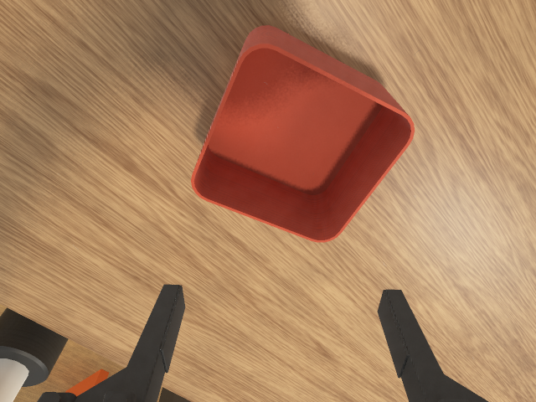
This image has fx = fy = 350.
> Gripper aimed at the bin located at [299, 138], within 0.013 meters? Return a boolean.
false
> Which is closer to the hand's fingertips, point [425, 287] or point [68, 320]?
point [425, 287]
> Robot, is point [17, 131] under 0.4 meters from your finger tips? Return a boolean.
true
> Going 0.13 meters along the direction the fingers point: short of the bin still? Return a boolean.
true
